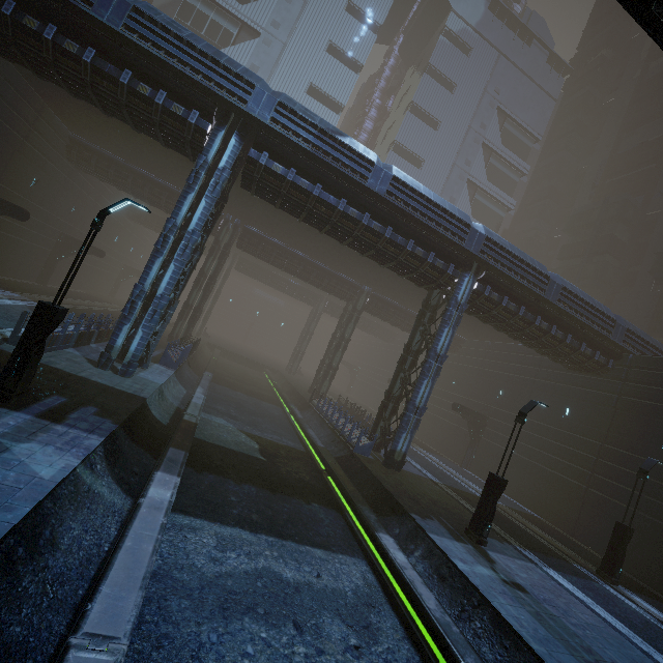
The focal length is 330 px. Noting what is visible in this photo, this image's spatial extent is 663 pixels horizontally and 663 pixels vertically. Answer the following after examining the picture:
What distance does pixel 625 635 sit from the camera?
9.70 metres

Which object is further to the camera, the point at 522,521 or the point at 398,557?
the point at 522,521

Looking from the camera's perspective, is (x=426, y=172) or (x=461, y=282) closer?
(x=461, y=282)

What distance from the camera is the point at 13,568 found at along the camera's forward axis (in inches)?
183

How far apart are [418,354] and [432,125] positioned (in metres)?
39.9

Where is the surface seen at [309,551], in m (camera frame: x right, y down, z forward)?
(-0.61, 6.05, 9.11)

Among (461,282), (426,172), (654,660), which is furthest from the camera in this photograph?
(426,172)

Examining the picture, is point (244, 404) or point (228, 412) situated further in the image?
point (244, 404)

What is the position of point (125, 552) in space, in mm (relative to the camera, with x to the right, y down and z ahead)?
(-3441, 3701, 5547)

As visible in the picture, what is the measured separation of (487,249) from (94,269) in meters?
41.7

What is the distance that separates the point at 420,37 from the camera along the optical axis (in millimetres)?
51531

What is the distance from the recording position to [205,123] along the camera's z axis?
45.7 feet

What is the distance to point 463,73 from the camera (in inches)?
1821

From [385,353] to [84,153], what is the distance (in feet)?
136

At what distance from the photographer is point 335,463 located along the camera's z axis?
15500mm

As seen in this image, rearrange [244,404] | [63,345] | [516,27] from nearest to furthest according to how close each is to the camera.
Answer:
[63,345] → [244,404] → [516,27]

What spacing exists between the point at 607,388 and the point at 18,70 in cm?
4041

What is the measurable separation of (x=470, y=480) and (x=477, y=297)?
1428 centimetres

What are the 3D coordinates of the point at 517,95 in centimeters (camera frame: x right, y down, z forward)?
(2750, -3486, 4903)

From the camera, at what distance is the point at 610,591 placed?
13125 millimetres

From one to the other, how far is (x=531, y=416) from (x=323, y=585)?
2355 cm

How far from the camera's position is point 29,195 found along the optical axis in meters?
24.0

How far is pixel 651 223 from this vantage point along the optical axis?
127 feet
